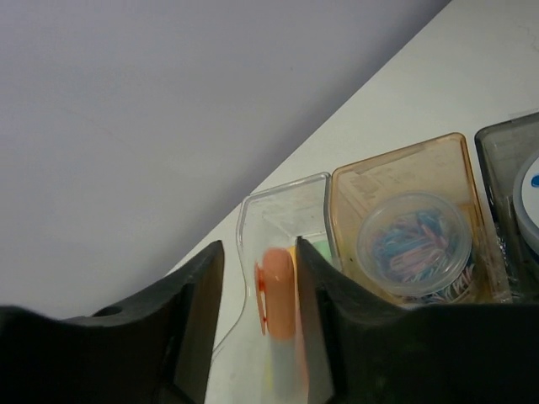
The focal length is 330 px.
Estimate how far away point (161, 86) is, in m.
0.310
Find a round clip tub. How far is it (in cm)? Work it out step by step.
Position in the image: (413, 244)
Edges: (376, 283), (454, 205)
Apparent span = sqrt((454 - 376)**2 + (283 - 205)**2) = 110 px
Physical span ~ 5.6 cm
Depth = focal length * physical span / apparent span = 330 * 5.6 / 110 = 16.8 cm
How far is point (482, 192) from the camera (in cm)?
15.8
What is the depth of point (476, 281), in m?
0.153
